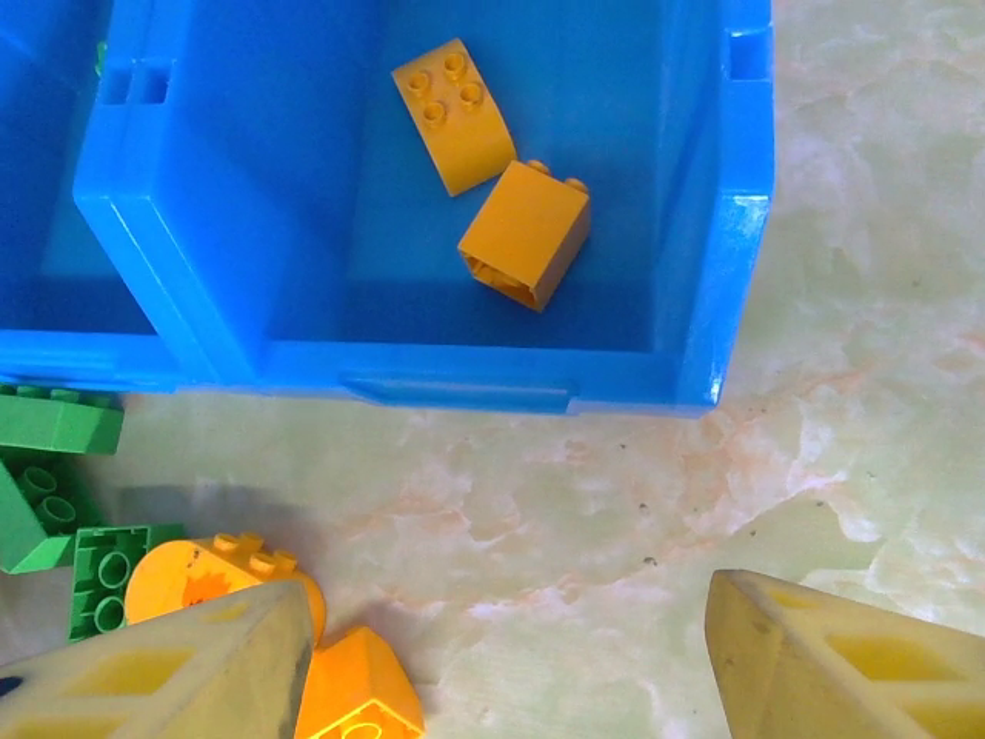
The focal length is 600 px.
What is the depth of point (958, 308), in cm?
21.4
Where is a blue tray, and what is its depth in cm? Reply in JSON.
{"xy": [262, 196], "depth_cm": 18.8}
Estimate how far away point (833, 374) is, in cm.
21.7
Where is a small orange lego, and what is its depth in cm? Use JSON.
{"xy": [182, 573], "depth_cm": 20.7}
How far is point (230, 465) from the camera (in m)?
0.246
